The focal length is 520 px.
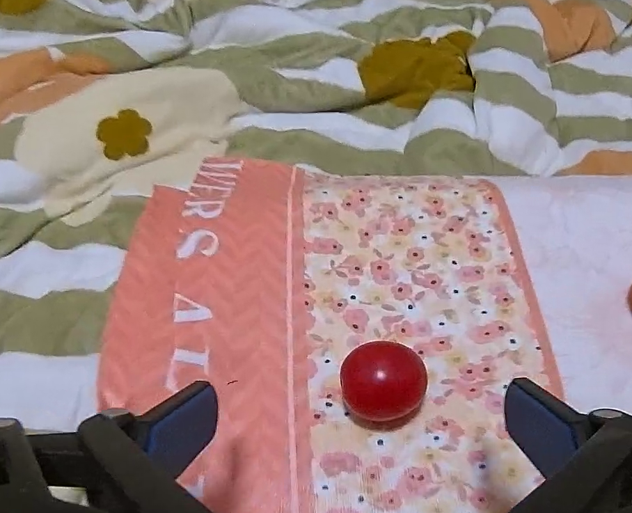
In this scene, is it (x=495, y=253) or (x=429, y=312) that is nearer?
(x=429, y=312)

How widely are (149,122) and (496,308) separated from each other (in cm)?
48.6

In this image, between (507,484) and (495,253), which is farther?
(495,253)

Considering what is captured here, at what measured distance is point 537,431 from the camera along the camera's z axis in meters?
0.12

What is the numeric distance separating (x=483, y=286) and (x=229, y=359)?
0.397 ft

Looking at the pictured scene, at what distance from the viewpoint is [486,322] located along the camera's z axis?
224 mm

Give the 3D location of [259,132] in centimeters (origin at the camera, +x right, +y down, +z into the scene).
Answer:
(-6.7, -14.4, 59.2)

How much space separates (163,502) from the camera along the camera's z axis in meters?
0.07

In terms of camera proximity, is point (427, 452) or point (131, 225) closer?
point (427, 452)

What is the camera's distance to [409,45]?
0.69 m

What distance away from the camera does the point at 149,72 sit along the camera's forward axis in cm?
60.3

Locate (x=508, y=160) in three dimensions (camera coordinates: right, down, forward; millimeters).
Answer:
(206, -105, 527)

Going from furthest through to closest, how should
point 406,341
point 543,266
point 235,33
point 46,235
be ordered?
point 235,33 → point 46,235 → point 543,266 → point 406,341

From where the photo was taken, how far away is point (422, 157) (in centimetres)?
51.0

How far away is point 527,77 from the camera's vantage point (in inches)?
23.67

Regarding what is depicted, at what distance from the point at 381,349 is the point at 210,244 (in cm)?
10.1

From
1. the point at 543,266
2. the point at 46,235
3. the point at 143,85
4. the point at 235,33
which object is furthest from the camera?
the point at 235,33

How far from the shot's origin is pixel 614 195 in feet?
0.90

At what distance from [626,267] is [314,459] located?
0.19m

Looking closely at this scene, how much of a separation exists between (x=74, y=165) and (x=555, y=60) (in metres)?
0.71

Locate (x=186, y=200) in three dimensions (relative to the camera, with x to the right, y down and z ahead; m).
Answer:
(-0.071, -0.030, 0.277)

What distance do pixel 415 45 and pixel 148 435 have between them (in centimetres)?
69.5

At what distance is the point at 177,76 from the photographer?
602 mm
